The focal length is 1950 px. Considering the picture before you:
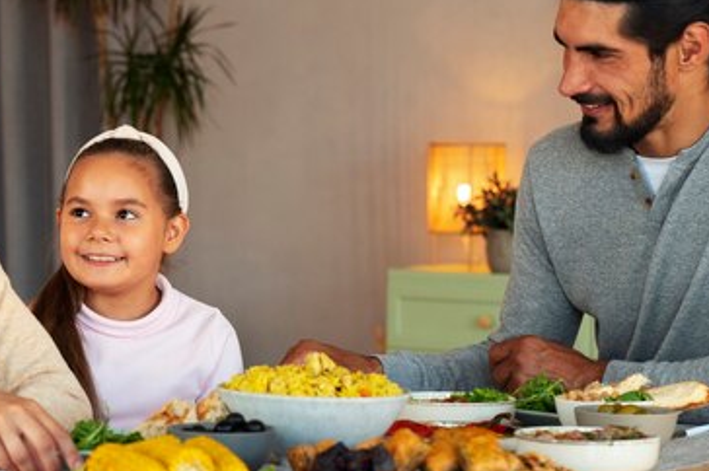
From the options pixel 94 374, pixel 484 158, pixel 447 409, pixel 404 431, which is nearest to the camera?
pixel 404 431

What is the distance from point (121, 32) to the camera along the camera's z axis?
253 inches

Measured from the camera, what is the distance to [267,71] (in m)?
6.24

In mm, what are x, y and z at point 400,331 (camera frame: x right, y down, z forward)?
(127, 267, 5408)

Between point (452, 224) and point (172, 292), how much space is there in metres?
2.58

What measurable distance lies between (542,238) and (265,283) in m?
3.23

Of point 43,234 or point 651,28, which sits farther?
point 43,234

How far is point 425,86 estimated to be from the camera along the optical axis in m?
5.92

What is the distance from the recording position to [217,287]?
6420 millimetres

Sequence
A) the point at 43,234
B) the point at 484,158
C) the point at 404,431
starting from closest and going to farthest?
the point at 404,431
the point at 484,158
the point at 43,234

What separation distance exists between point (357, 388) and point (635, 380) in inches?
18.1

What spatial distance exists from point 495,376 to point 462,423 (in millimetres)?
395

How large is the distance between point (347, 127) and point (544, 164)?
302 cm

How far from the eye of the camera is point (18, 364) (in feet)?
7.90

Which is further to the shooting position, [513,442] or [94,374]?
[94,374]

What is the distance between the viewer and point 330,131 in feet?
20.2

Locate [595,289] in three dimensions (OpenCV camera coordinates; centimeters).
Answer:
(37, 8, 302)

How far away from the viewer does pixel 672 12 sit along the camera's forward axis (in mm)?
2981

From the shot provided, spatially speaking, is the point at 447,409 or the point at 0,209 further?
the point at 0,209

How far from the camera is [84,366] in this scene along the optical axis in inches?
109

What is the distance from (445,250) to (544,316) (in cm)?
279

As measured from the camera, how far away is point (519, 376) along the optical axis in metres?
2.63

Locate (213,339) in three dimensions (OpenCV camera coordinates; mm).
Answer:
(-211, 155, 2901)
